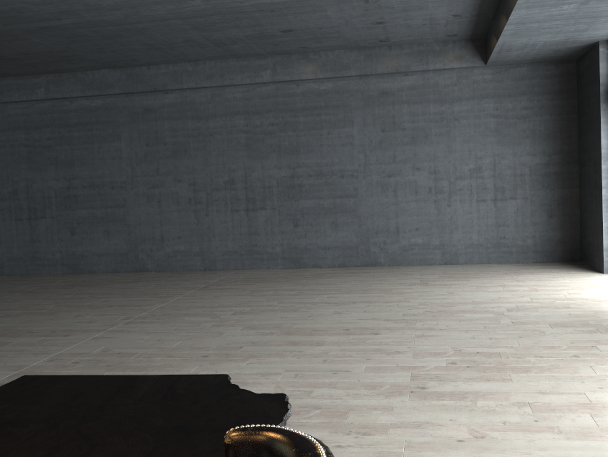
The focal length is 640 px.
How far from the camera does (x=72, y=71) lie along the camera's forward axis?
13.6 metres

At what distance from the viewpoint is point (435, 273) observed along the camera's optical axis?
1148 centimetres

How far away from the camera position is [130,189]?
1381 cm

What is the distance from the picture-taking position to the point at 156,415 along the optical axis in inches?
84.6

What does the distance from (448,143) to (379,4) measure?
12.4 ft

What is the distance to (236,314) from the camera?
864 cm

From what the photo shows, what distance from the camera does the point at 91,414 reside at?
2.20 metres

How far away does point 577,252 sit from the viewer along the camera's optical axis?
1214 cm

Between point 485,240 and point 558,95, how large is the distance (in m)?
3.07

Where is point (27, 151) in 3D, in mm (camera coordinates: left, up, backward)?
(6092, 1683, -14213)

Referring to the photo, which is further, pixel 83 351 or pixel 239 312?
pixel 239 312

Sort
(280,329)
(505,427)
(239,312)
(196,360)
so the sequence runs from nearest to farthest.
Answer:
(505,427) < (196,360) < (280,329) < (239,312)

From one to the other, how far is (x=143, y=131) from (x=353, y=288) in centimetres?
616

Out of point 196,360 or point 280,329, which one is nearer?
point 196,360

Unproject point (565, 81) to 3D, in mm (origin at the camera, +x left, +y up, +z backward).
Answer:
(-4948, 2767, -11958)

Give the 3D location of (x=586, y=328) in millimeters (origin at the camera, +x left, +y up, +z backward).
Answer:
(-3063, -1078, -6865)

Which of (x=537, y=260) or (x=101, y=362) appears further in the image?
(x=537, y=260)

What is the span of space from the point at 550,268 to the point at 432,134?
3.39 metres

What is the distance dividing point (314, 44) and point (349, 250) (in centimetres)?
410

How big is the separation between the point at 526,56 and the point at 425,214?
3452 millimetres

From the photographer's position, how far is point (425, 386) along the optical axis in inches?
204

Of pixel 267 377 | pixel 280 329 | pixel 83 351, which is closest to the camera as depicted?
pixel 267 377

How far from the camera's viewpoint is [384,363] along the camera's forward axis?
591cm
